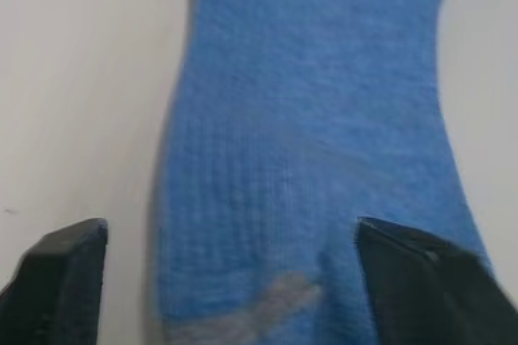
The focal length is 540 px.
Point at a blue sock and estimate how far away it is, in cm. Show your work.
Position in the image: (306, 126)
Endpoints: (160, 181), (459, 181)
Size in pixels = 459 − 160 = 299 px
Actual size ≈ 7.7 cm
Depth = focal length × actual size ÷ size in pixels = 540 × 7.7 ÷ 299 = 13.9 cm
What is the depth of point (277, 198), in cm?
12.3
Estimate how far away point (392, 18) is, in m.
0.166
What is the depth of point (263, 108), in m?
0.141
